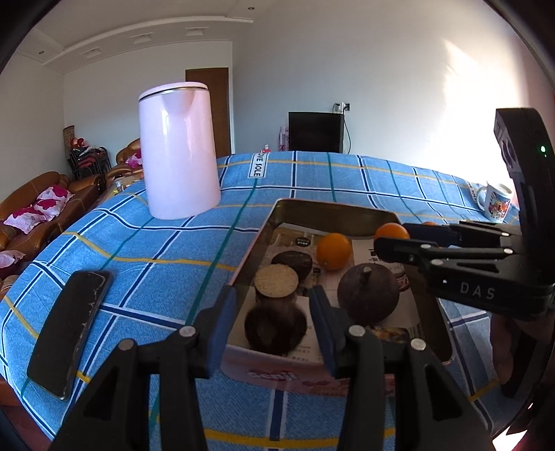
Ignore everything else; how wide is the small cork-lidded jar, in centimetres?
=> 3.3
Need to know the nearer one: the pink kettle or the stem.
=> stem
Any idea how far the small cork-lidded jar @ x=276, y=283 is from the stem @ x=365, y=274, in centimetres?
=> 6.5
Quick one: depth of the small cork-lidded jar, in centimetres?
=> 15.4
